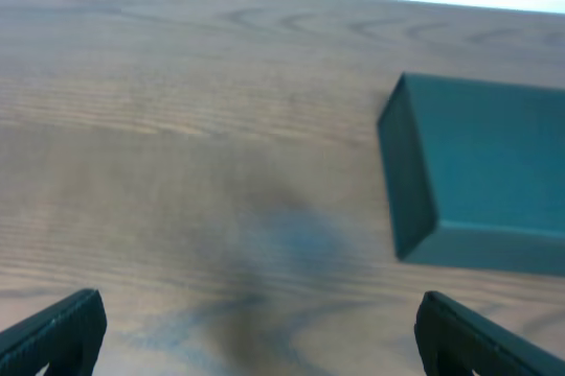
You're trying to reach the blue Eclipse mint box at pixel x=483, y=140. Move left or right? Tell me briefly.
That's right.
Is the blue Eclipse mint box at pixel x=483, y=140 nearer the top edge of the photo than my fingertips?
Yes.
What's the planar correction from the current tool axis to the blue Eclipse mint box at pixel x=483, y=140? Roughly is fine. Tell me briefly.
Move 20 cm right and 2 cm down.
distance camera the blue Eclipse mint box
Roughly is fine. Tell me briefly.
That's 30 cm.
